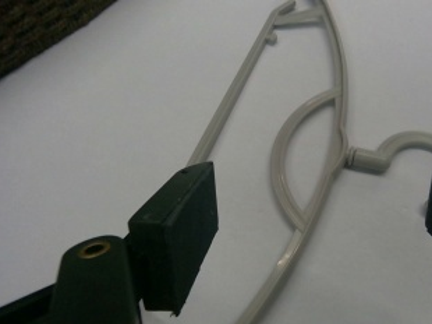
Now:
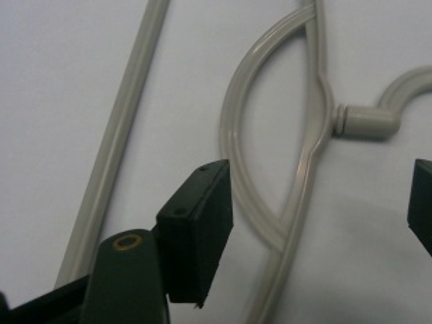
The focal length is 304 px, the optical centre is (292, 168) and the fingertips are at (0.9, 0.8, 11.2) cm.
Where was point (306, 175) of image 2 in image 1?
[324, 185]
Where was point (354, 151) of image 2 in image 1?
[359, 178]
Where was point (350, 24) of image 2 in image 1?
[364, 101]
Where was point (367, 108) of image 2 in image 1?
[369, 151]
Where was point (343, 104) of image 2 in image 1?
[354, 146]
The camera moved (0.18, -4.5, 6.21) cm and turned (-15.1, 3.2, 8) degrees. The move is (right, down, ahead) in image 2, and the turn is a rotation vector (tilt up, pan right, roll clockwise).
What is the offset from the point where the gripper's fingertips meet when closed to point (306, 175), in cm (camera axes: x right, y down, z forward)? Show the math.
Match in image 1: (324, 185)
Lens distortion: small
Without the rotation = (324, 185) rotated by (15.1, -3.2, -8) degrees = (304, 101)
Disparity in y = 101 - 175 = -74 px
Pixels from centre = 101 - 168 = -67 px
Depth = (focal length * move down - pixels from centre * move ahead) / disparity = (304 * (-4.5) - (-67) * 6.21) / (-74) = (-1368 - (-416.07)) / (-74) = -951.93 / (-74) = 12.9 cm
Right of the camera = (x - centre x) * depth / focal length = (306 - 292) * 12.9 / 304 = 0.6 cm
Down from the camera = (y - centre y) * depth / focal length = (175 - 168) * 12.9 / 304 = 0.3 cm
Offset = (right, down, depth) - fingertips = (0.6, 0.3, 12.9) - (0.9, 0.8, 11.2) = (-0.3, -0.5, 1.7) cm
Between the fingers? no
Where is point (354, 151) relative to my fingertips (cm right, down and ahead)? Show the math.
Match in image 1: (359, 178)
Lens distortion: small
Without the rotation = (359, 178) rotated by (15.1, -3.2, -8) degrees = (338, 89)
Disparity in y = 89 - 151 = -62 px
Pixels from centre = 89 - 168 = -79 px
Depth = (focal length * move down - pixels from centre * move ahead) / disparity = (304 * (-4.5) - (-79) * 6.21) / (-62) = (-1368 - (-490.59)) / (-62) = -877.41 / (-62) = 14.2 cm
Right of the camera = (x - centre x) * depth / focal length = (354 - 292) * 14.2 / 304 = 2.9 cm
Down from the camera = (y - centre y) * depth / focal length = (151 - 168) * 14.2 / 304 = -0.8 cm
Offset = (right, down, depth) - fingertips = (2.9, -0.8, 14.2) - (0.9, 0.8, 11.2) = (2.0, -1.6, 3.0) cm
Between the fingers? no
